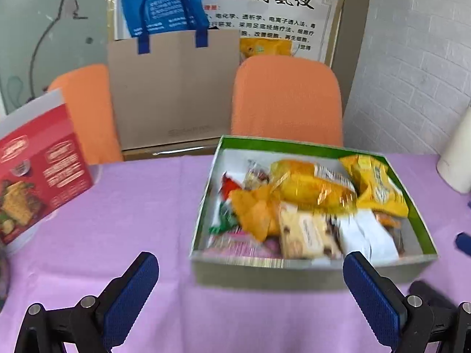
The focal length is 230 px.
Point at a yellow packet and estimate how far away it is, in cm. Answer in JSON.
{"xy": [307, 185], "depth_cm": 23.7}
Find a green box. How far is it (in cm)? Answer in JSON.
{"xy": [242, 272], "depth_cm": 19.9}
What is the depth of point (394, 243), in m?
0.23
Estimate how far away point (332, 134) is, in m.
0.70
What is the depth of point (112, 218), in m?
0.28
